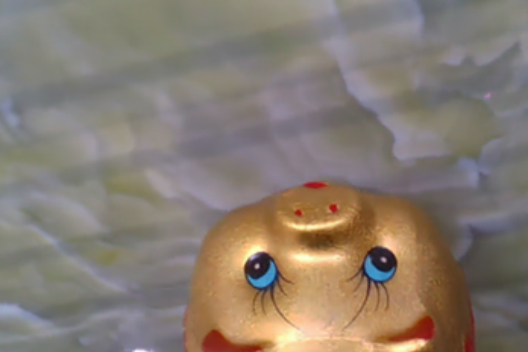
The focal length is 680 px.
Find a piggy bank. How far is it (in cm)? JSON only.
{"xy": [330, 319], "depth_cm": 24.9}
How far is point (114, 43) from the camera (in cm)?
27.9
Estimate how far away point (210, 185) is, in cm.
32.5
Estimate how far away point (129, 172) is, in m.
0.319
